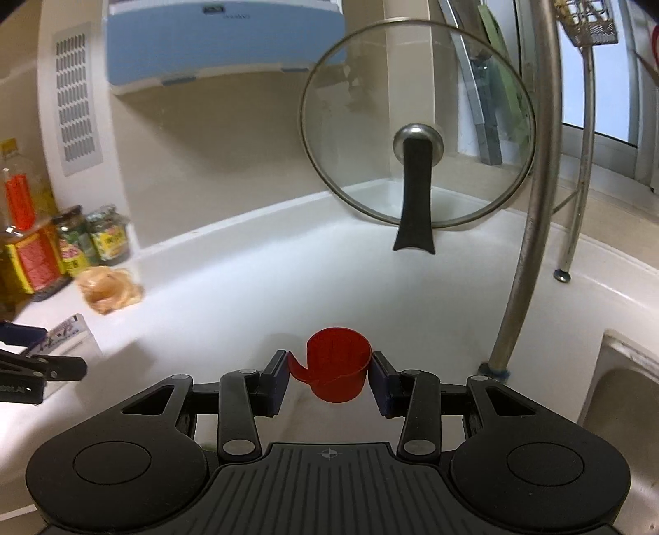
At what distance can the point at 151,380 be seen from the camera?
23.7cm

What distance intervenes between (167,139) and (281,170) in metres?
0.17

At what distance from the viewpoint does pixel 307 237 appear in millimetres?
476

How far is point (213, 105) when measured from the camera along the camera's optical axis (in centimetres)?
32.5

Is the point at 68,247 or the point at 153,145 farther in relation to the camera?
the point at 68,247

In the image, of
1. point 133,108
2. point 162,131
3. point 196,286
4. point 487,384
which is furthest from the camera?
point 196,286

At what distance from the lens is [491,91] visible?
372mm

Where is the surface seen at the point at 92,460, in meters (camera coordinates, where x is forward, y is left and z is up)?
(0.042, 0.049, -0.036)

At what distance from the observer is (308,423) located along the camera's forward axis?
7.97 inches

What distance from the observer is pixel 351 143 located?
19.14 inches

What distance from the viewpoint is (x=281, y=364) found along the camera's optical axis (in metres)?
0.12

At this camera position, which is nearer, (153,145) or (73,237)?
(153,145)

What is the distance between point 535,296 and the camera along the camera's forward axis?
308mm

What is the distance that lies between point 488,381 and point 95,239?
575 mm

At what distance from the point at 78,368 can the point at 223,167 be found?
0.993 ft

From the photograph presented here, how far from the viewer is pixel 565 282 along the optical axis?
1.067 feet

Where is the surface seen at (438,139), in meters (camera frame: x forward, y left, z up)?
(0.319, -0.133, 0.175)

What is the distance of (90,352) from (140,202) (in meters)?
0.21

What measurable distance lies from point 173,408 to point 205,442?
14.4 centimetres

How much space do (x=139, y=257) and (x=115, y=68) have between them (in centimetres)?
23.4

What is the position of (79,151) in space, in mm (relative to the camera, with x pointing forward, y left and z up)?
(381, 448, 245)

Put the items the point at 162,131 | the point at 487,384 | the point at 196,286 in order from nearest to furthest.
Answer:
1. the point at 487,384
2. the point at 162,131
3. the point at 196,286
